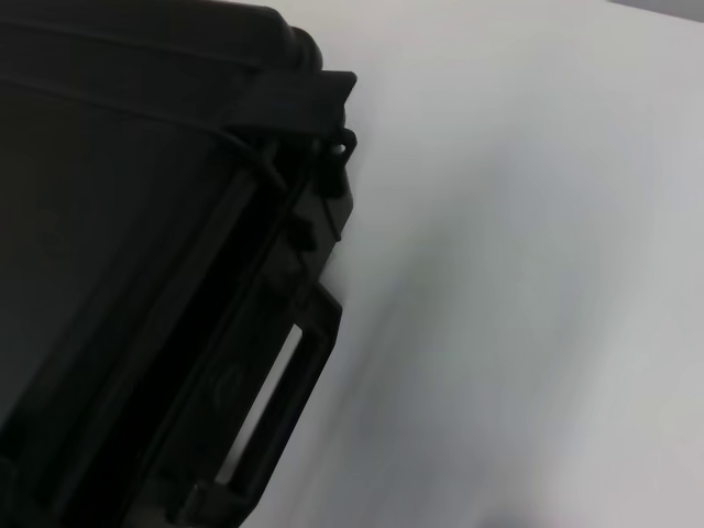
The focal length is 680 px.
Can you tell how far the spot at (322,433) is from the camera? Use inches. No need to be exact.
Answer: 14in.
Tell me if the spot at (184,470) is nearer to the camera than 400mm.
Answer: Yes.
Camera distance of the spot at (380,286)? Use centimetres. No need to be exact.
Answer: 37cm.
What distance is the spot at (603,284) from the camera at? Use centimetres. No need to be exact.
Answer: 36cm.
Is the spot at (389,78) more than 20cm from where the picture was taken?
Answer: Yes.
